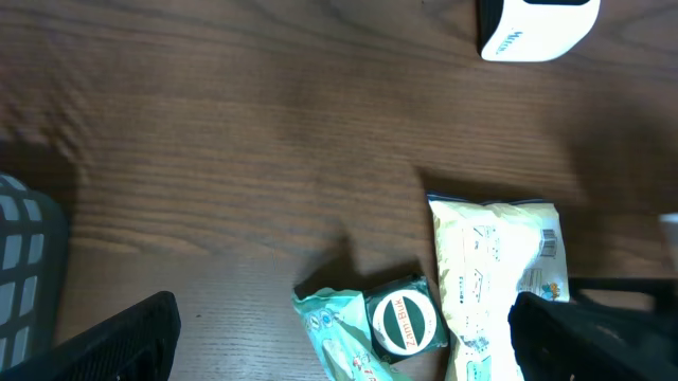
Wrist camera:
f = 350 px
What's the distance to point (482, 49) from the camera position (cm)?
33.6 cm from the camera.
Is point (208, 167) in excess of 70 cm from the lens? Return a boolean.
False
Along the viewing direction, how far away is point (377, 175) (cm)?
About 32.8 cm from the camera.
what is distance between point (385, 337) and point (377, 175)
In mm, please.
Estimated: 144 mm.
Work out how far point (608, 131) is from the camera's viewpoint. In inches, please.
It's 14.0 in away.
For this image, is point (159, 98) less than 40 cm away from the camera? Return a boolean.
True
